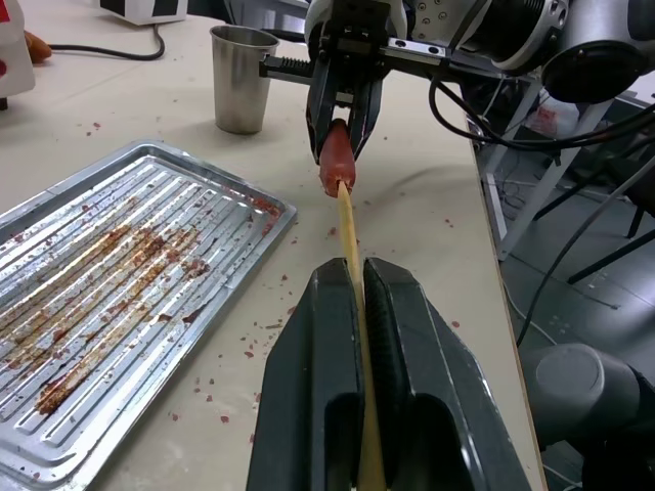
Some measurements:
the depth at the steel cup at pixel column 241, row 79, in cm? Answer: 35.8 cm
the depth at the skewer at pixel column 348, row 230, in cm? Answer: 13.9 cm
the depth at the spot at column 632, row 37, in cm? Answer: 26.9 cm
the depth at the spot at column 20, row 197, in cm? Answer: 25.8 cm
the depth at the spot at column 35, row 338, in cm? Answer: 18.8 cm
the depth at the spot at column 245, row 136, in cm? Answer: 38.8 cm
